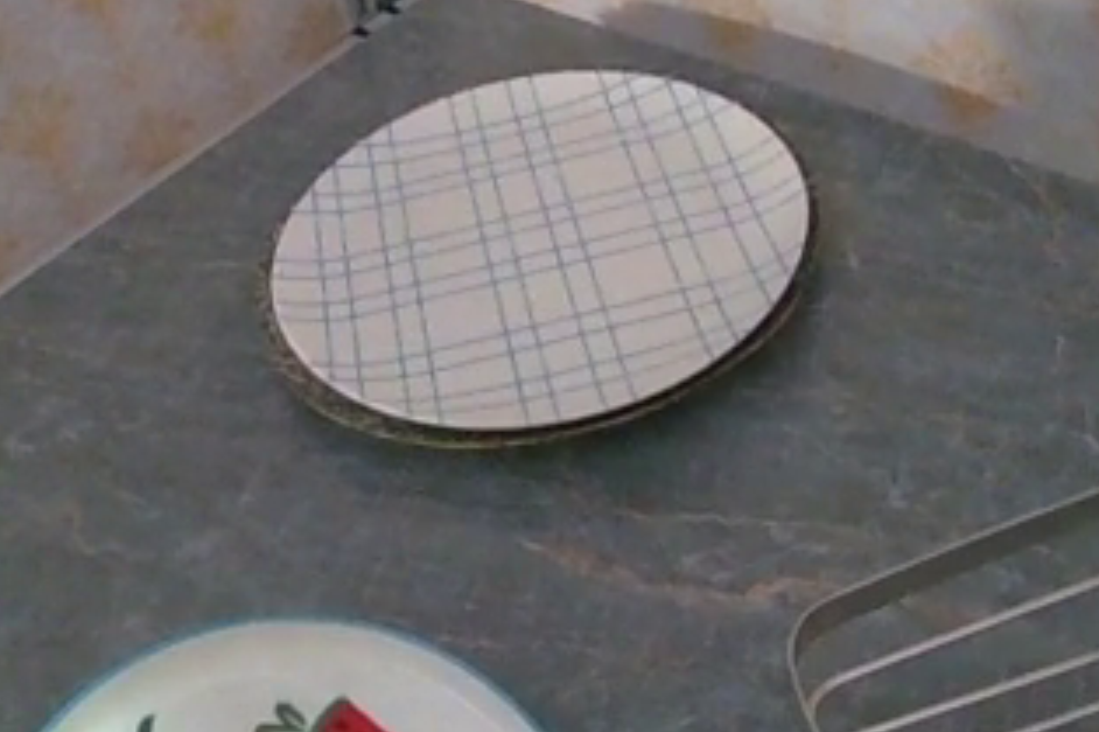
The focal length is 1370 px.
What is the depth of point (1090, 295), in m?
0.588
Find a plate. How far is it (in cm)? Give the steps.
Position in the image: (544, 250)
Opposite edges: (274, 252), (806, 252)
Apparent size = 806 - 274 = 532 px
Actual size: about 25.4 cm
Depth = focal length * actual size / apparent size = 1370 * 25.4 / 532 = 65.4 cm
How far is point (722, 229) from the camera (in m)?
0.628
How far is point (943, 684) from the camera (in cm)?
47.7
